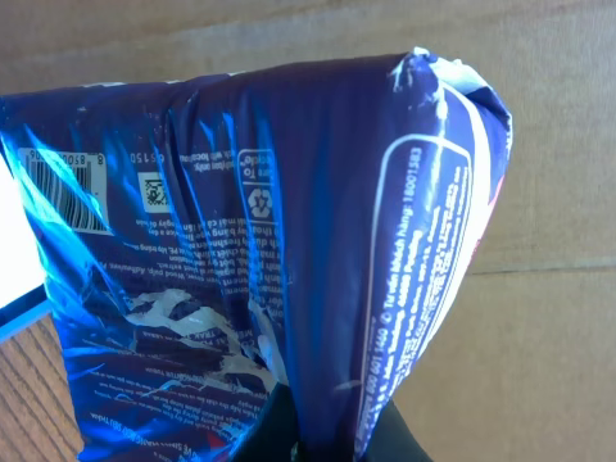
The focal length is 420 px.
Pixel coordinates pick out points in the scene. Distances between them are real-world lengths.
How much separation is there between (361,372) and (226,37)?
0.640 feet

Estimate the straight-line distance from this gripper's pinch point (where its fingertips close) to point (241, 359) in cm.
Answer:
2.3

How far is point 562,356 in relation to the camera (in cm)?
24.6

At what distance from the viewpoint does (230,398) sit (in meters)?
0.11

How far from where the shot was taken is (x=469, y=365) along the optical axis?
0.851 ft

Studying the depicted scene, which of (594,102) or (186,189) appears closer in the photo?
(186,189)

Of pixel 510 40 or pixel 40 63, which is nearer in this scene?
pixel 510 40

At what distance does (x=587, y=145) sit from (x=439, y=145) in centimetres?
18.6

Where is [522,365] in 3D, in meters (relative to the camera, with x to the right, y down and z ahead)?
(0.135, 0.084, 0.253)

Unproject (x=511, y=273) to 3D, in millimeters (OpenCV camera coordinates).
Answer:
(116, 25, 231)

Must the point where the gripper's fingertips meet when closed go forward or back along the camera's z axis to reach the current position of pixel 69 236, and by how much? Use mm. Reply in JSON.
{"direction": "forward", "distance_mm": 18}

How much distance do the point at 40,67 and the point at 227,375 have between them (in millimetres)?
217

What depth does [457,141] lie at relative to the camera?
60mm

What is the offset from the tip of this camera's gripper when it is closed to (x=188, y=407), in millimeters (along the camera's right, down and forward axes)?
(-37, 13, 18)

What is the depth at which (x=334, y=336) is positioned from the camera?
64 millimetres

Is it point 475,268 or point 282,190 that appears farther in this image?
point 475,268

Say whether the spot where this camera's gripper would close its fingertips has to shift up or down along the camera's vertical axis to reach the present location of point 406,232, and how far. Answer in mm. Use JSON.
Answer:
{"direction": "up", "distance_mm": 34}

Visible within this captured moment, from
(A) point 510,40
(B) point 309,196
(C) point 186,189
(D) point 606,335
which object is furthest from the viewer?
(D) point 606,335

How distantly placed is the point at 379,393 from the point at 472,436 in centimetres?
26.7

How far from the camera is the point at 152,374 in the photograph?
11.6cm

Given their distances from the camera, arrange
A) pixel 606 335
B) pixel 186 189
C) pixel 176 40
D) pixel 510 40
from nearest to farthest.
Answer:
pixel 186 189
pixel 510 40
pixel 176 40
pixel 606 335

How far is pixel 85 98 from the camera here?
102 millimetres

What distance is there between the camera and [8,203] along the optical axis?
0.16 metres

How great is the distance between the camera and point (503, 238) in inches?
8.82

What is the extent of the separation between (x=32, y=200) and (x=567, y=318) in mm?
264

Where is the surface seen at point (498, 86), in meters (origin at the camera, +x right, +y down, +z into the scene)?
(0.092, -0.070, 0.195)
